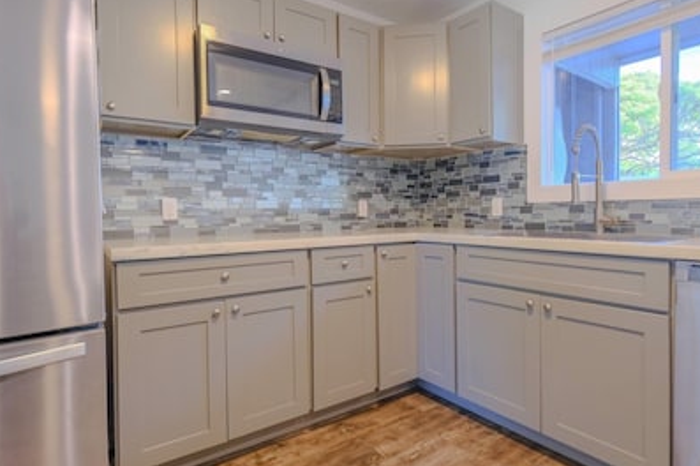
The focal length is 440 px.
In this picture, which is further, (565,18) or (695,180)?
(565,18)

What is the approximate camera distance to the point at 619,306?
4.94 ft

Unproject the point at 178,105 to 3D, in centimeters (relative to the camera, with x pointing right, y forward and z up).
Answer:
(-76, 203, 58)

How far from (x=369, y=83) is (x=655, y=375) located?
207 centimetres

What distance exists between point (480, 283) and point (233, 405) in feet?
4.00

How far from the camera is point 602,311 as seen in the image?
1559 millimetres

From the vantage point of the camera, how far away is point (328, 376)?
2.15m

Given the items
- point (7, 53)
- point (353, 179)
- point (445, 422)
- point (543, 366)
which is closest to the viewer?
point (7, 53)

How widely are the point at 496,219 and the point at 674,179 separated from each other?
100 cm

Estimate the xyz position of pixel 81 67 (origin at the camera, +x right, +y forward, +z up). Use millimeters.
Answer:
(-728, 1258, 455)

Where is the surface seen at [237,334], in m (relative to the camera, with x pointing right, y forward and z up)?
(-0.46, 1.89, -0.42)

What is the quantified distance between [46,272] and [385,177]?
2.23m

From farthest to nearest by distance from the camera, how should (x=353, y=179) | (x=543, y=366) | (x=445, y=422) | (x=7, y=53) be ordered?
(x=353, y=179) → (x=445, y=422) → (x=543, y=366) → (x=7, y=53)

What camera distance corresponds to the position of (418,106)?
266cm

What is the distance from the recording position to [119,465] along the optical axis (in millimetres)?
1681

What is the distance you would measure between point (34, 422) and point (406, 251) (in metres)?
1.69

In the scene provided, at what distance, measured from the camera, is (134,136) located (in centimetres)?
220

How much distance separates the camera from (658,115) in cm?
199

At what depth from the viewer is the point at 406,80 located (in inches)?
105

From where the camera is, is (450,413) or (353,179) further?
(353,179)

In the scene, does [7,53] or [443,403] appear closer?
[7,53]

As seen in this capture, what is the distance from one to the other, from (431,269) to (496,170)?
85 centimetres

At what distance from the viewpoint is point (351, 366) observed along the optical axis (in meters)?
2.22
